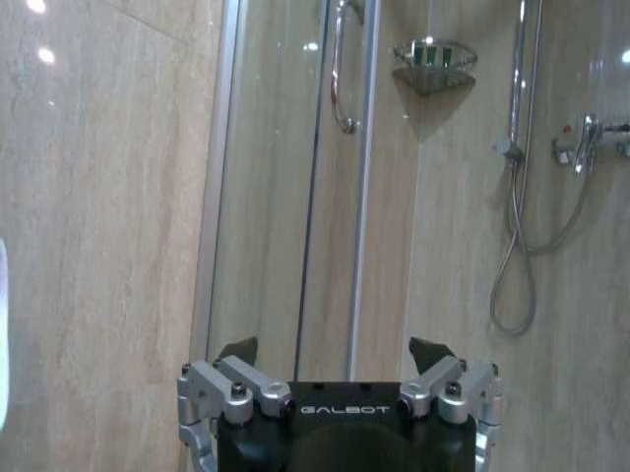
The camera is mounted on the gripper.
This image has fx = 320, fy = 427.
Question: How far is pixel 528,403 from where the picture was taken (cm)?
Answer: 98.4

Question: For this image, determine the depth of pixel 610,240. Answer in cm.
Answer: 86.3

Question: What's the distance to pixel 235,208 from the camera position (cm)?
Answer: 77.7

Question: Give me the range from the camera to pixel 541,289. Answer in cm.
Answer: 97.9

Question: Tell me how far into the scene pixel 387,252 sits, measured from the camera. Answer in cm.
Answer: 129.6

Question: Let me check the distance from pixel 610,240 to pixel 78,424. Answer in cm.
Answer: 134.2

